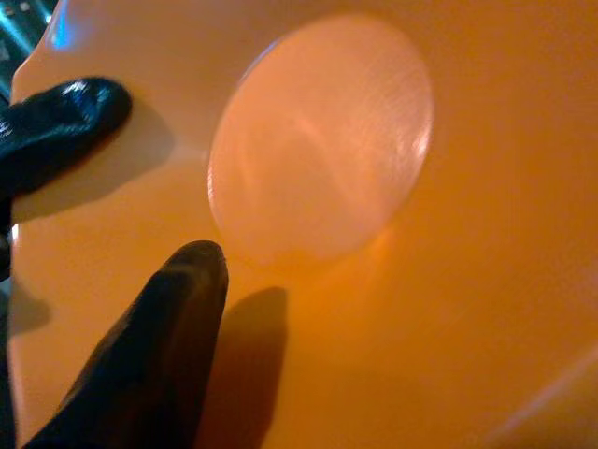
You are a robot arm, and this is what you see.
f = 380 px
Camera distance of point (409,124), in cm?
10.5
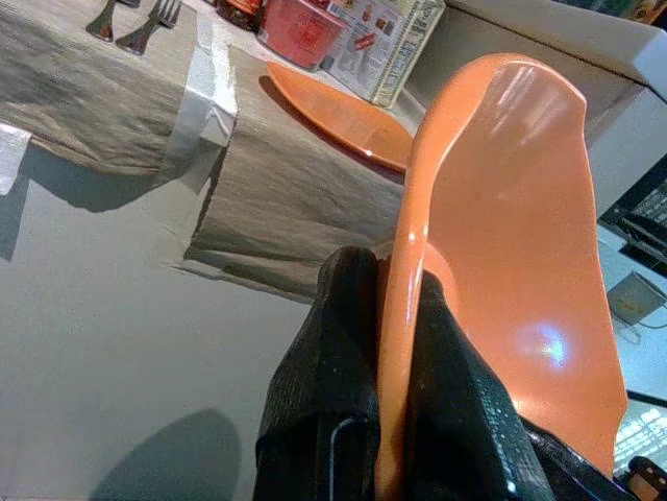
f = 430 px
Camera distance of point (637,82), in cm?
42.8
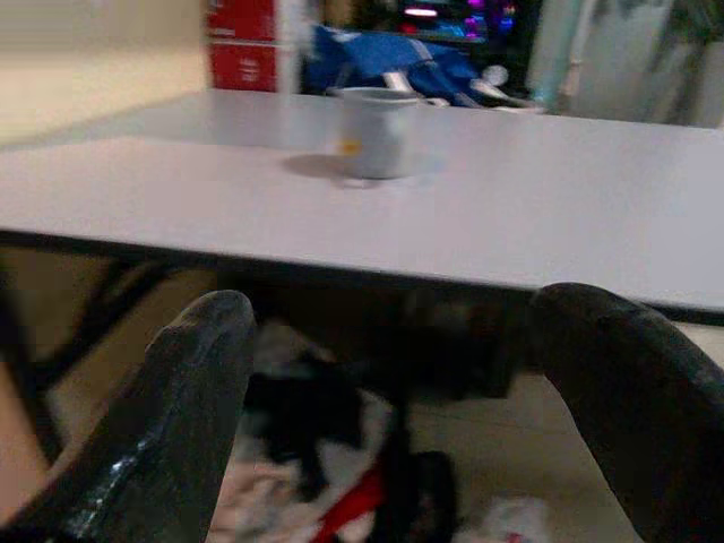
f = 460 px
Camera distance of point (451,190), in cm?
43.3
